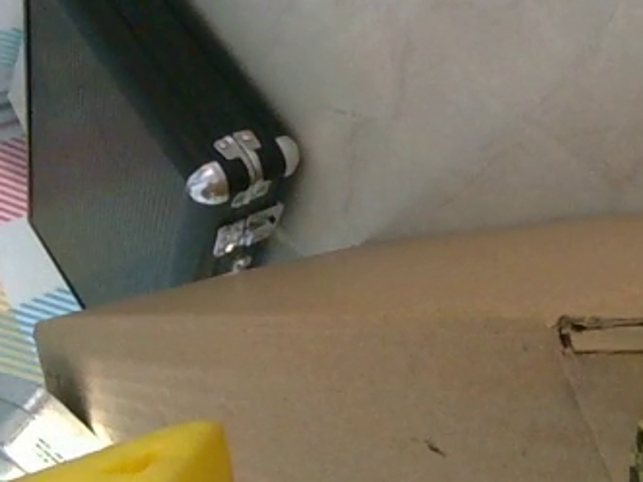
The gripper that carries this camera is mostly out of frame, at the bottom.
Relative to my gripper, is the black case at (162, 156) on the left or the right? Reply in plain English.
left

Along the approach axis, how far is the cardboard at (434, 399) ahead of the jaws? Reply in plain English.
3.8 cm.

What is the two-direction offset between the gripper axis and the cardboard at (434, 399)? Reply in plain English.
Go 0.1 cm right and 2.5 cm down.

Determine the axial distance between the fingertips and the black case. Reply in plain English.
Close to 28.2 cm.

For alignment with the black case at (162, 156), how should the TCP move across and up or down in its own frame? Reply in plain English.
It's 13.3 cm left and 9.0 cm down.

